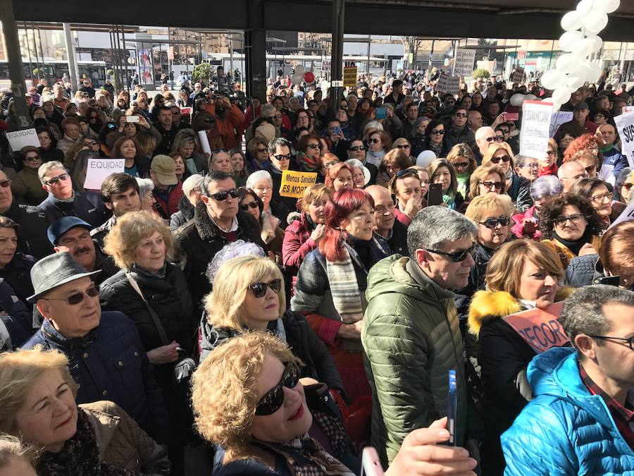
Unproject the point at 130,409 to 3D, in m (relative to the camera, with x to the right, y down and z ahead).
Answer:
(-0.93, 0.85, 2.45)

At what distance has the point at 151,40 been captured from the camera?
24078 mm

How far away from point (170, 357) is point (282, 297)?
0.75 m

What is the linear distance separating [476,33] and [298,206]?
13.7 m

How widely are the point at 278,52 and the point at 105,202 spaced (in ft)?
126

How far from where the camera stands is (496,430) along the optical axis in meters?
2.45

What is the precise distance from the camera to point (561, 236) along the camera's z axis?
375cm

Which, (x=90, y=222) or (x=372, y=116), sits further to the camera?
(x=372, y=116)

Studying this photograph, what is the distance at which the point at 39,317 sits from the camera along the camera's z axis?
108 inches

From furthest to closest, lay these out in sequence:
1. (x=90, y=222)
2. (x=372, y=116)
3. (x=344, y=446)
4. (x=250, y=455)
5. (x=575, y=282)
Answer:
(x=372, y=116) → (x=90, y=222) → (x=575, y=282) → (x=344, y=446) → (x=250, y=455)

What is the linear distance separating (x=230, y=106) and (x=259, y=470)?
1108 centimetres

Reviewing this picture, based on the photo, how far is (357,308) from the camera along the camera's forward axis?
118 inches

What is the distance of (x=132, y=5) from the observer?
11.4m

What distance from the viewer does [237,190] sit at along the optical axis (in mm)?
3766

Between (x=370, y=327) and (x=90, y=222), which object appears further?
(x=90, y=222)

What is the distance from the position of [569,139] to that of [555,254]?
19.6ft

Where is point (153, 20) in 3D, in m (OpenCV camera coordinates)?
(-3.91, -5.18, 11.71)

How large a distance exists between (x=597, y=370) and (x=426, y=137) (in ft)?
24.1

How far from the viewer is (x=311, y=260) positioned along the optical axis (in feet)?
9.96

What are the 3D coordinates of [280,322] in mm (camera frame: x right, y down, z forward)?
(-196, 457, 2652)

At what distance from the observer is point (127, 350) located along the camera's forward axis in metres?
2.50

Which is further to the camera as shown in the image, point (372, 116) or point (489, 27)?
point (489, 27)

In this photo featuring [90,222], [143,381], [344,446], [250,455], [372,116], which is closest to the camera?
[250,455]
